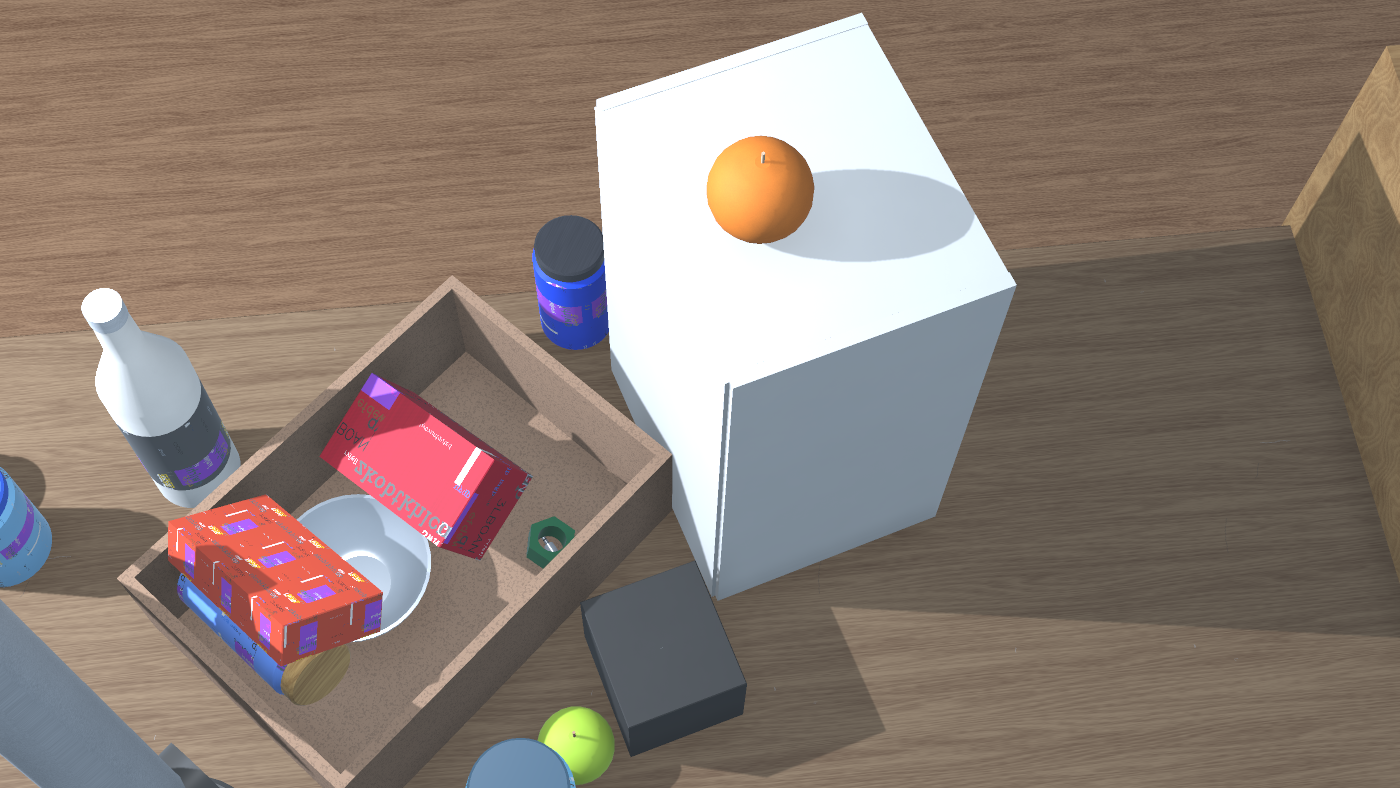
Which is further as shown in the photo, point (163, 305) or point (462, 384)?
point (163, 305)

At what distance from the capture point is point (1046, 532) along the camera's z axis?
1.570m

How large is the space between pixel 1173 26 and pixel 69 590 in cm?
203.8

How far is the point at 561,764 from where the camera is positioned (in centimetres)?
132.0

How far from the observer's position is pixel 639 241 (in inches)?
50.49

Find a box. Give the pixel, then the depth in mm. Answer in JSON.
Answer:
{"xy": [425, 467], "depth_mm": 1464}

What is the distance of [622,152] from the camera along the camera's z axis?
125.0cm

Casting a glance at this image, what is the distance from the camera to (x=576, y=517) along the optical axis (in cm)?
156.7

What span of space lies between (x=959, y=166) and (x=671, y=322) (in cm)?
156.0

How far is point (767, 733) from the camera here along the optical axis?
148.4cm

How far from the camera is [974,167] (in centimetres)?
274.2

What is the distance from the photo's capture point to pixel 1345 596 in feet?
5.078

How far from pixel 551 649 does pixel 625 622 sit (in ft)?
0.362

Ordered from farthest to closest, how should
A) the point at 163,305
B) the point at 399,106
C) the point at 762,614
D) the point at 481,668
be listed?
the point at 399,106, the point at 163,305, the point at 762,614, the point at 481,668

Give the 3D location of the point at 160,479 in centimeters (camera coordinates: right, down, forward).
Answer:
(-46.7, 7.4, 151.8)

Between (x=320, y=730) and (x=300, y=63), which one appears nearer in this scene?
(x=320, y=730)

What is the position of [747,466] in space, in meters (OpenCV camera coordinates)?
(0.035, 0.054, 1.295)

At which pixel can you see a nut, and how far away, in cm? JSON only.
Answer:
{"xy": [544, 530], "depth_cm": 153.6}

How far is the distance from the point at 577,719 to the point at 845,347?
0.434 meters
